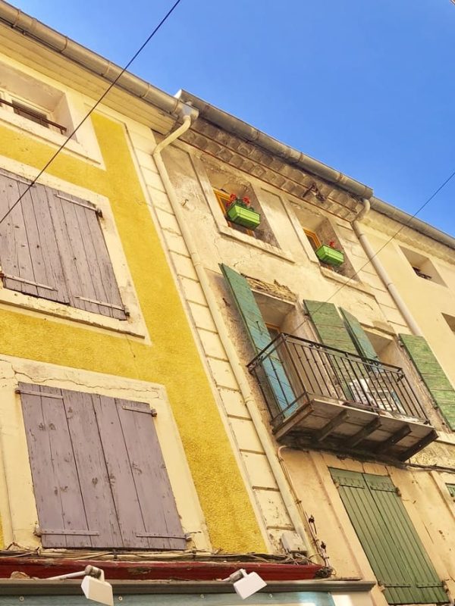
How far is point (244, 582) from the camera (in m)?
4.684
